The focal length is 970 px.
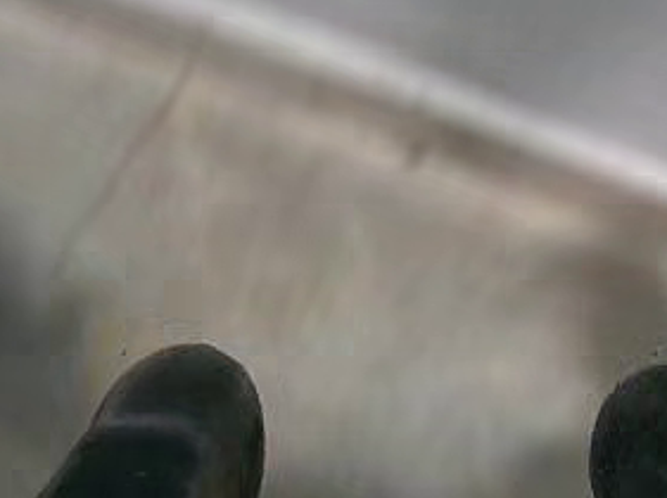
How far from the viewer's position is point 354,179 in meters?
0.68

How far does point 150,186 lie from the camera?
26.37 inches

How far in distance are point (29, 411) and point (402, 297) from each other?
0.26 metres

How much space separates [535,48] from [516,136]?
95mm

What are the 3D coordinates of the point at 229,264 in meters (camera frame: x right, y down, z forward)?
(-0.070, 0.012, 0.665)

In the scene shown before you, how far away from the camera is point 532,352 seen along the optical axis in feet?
2.18

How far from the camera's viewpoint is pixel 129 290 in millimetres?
656

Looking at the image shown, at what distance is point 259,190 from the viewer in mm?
675

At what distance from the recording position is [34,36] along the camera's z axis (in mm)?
678

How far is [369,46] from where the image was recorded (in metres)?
0.66

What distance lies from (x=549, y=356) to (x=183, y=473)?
2.037ft

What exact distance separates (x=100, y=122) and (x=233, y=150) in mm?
92

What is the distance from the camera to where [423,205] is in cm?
67.9

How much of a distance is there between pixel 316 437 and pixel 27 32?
0.34 m

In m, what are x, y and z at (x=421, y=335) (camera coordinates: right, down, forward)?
(0.062, 0.061, 0.664)

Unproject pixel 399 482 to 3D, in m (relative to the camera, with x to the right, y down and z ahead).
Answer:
(0.046, 0.159, 0.644)

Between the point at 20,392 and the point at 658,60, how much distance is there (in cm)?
45.1

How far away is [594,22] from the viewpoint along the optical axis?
554 millimetres
